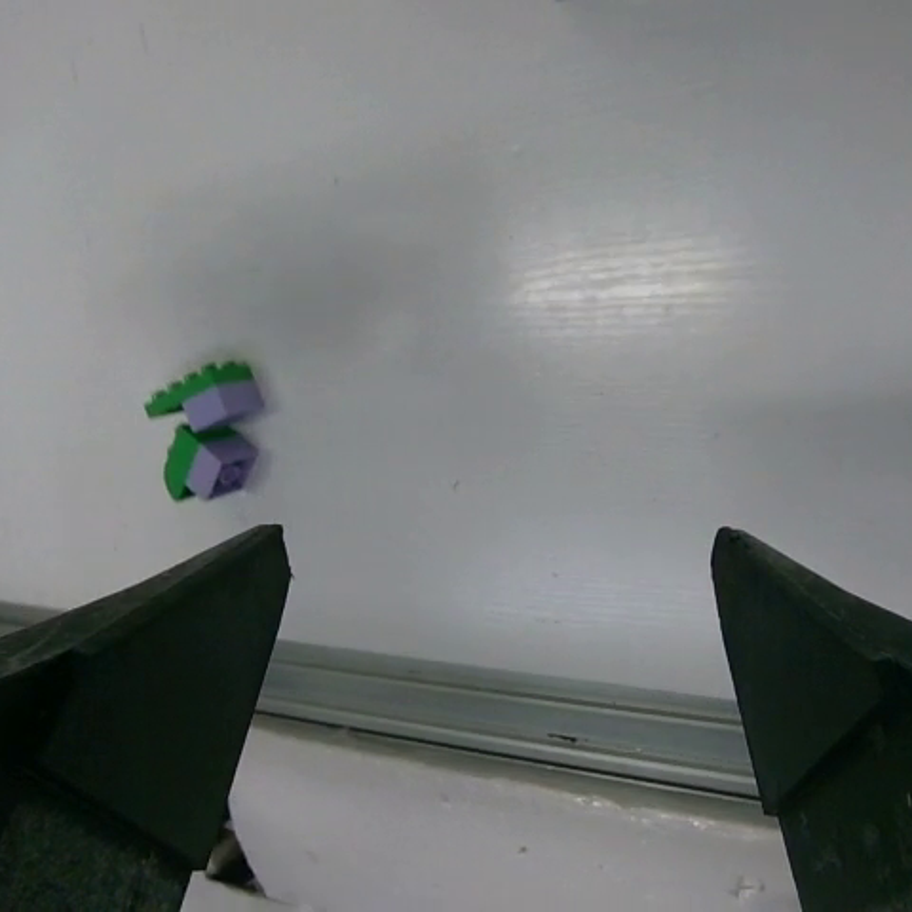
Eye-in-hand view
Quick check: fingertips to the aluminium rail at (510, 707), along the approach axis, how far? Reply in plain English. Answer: Looking down the gripper's axis, the fingertips are behind the aluminium rail at (510, 707) by 8.6 cm.
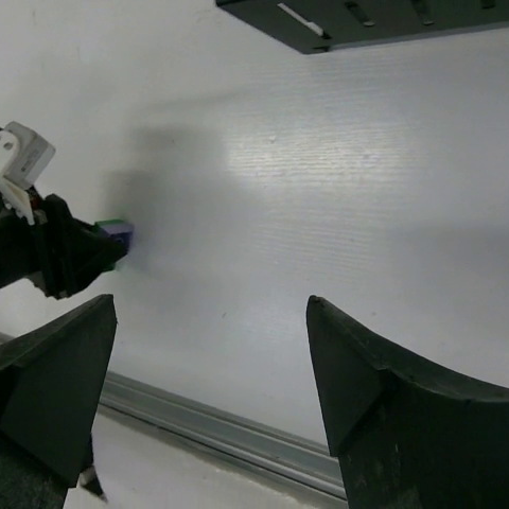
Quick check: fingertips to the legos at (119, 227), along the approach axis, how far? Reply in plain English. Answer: Looking down the gripper's axis, the fingertips are behind the legos at (119, 227) by 23.2 cm.
